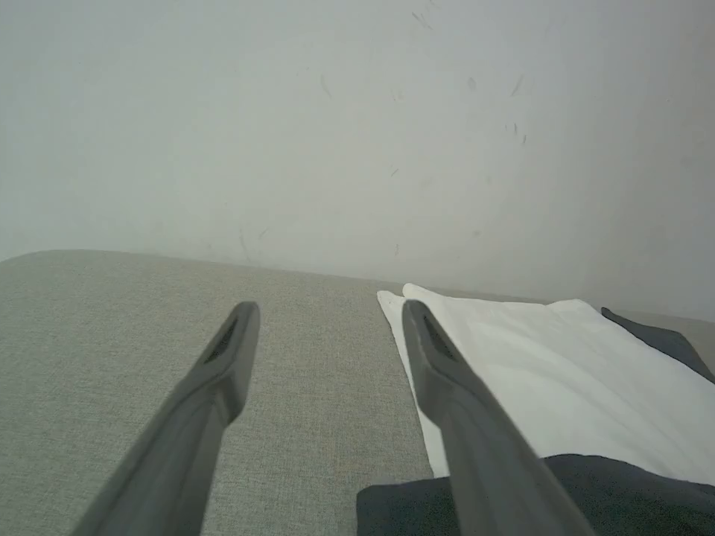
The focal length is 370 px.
Prompt: Verify: the point at (531, 241) has smaller depth from the camera than the point at (91, 475). (Y/N)
Response: N.

Prompt: Could you estimate how much farther the point at (371, 148) is from the camera than the point at (661, 348)? Answer in a sentence.
Response: Measured from the camera, the point at (371, 148) sits behind the point at (661, 348) by 12.4 cm.

Prompt: Identify whichever of the point at (58, 484) and the point at (104, 154) lies farther from the camera. Answer in a sentence.
Response: Between the point at (58, 484) and the point at (104, 154), the more distant from the lens is the point at (104, 154).

Prompt: Depth of the point at (258, 455) from the viewer? Answer in a sentence.
Response: From the lens, the point at (258, 455) is about 23.3 cm away.

